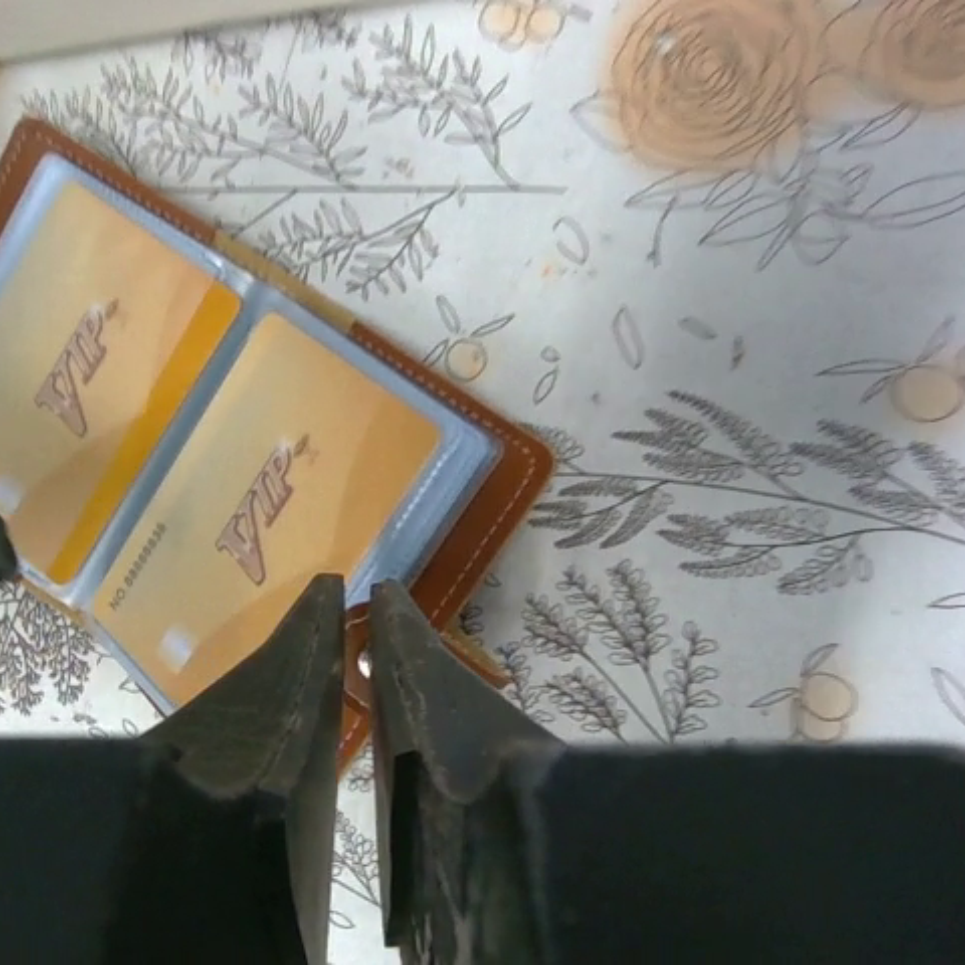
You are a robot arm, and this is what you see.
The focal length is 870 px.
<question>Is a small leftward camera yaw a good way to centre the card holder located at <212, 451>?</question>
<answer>yes</answer>
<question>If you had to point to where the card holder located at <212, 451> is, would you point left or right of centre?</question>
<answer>left</answer>
